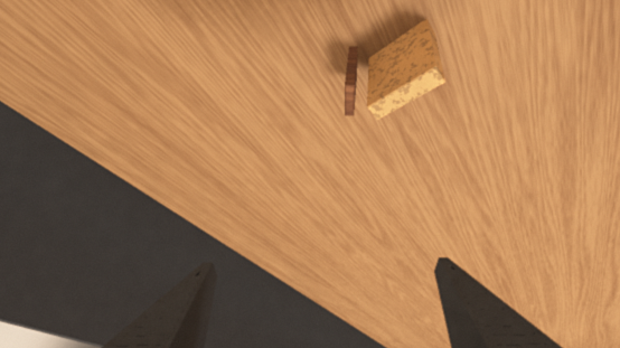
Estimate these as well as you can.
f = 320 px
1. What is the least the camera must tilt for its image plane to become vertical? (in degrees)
41
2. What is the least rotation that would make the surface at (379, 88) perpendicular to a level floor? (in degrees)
0
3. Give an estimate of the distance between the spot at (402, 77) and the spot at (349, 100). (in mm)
41
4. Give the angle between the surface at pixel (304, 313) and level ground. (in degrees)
90
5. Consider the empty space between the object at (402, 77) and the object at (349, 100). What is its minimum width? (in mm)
9
